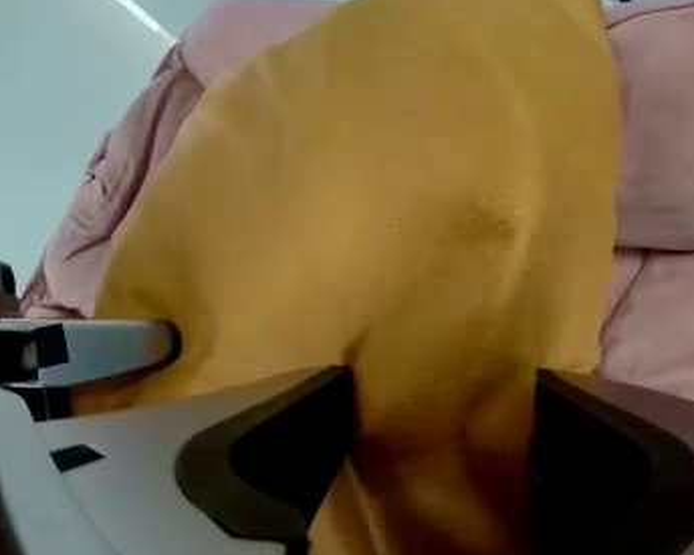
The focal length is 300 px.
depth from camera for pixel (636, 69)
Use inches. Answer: 3 inches
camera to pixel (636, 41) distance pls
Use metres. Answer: 0.08 metres
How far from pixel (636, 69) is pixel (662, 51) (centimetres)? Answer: 2 centimetres
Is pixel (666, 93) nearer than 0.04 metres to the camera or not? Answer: no
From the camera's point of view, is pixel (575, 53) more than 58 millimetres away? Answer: yes
